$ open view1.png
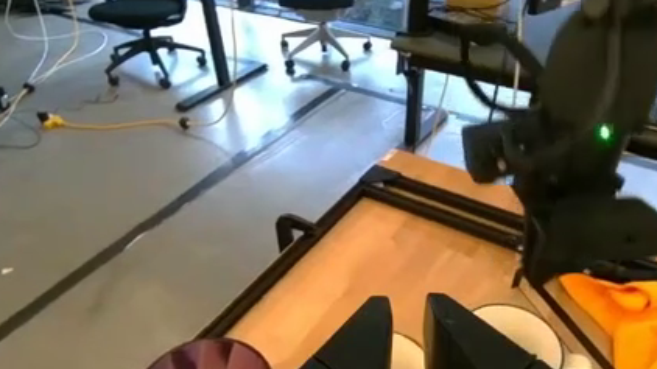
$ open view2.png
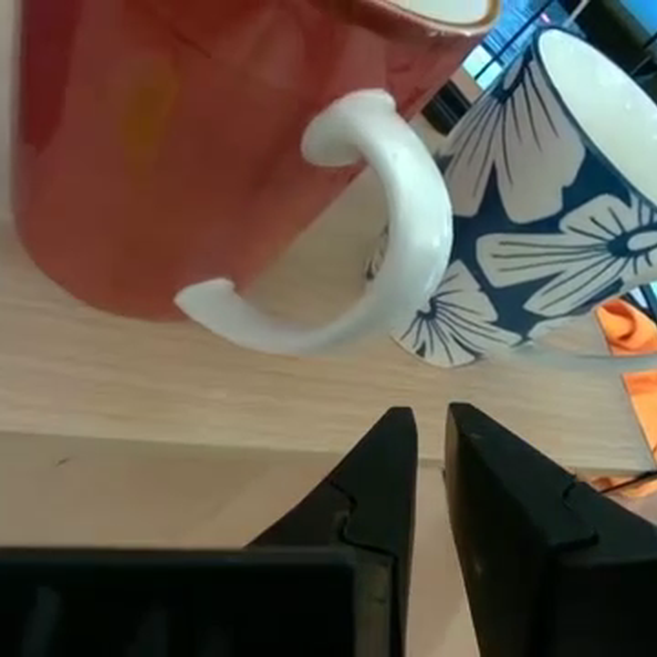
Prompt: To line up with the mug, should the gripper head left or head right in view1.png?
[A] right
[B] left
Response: [A]

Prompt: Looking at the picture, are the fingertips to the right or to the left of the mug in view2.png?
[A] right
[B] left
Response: [A]

